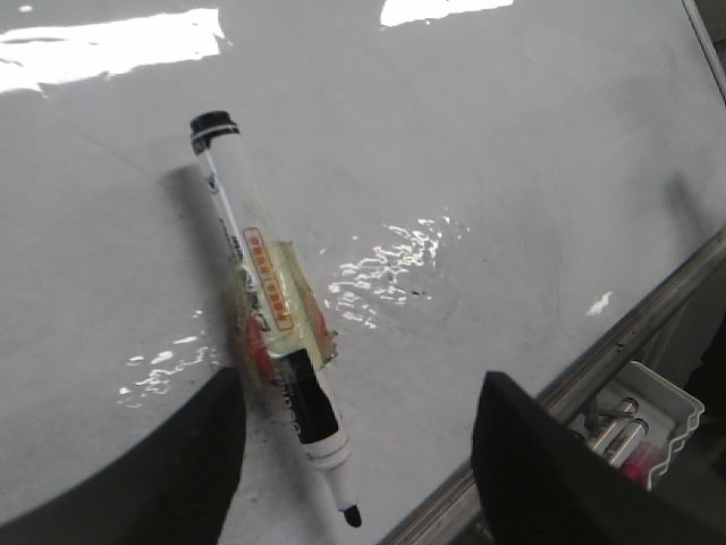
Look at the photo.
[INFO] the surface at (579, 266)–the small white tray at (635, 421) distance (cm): 24
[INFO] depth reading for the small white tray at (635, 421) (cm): 48
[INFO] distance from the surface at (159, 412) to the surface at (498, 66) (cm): 25
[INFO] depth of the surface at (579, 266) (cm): 32
